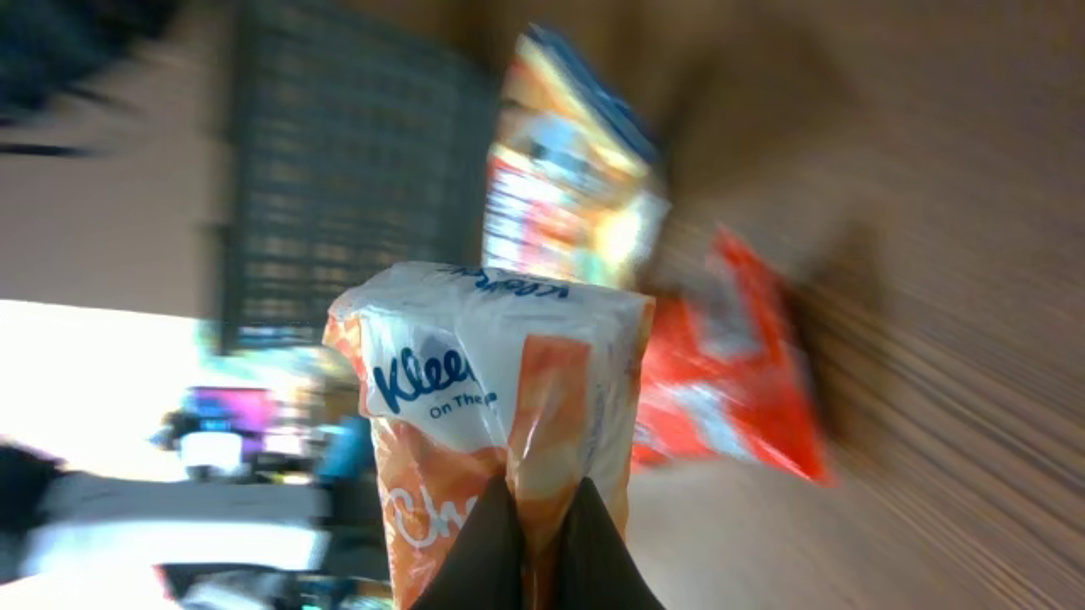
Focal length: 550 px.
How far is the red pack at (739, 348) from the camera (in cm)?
25.0
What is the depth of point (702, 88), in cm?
32.4
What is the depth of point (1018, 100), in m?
0.182
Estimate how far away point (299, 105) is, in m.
0.541
